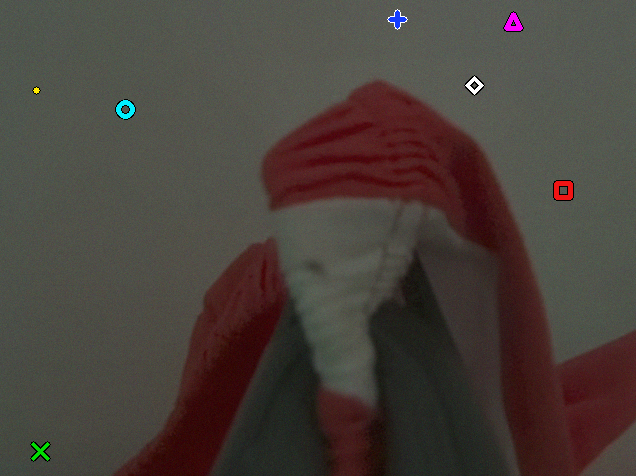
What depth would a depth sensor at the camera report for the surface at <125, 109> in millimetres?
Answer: around 254mm
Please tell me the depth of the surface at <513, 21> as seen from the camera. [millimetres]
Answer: around 317mm
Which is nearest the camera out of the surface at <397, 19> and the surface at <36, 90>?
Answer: the surface at <36, 90>
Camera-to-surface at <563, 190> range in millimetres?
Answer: around 417mm
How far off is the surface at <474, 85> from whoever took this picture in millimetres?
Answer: around 325mm
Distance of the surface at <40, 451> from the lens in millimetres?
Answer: around 317mm
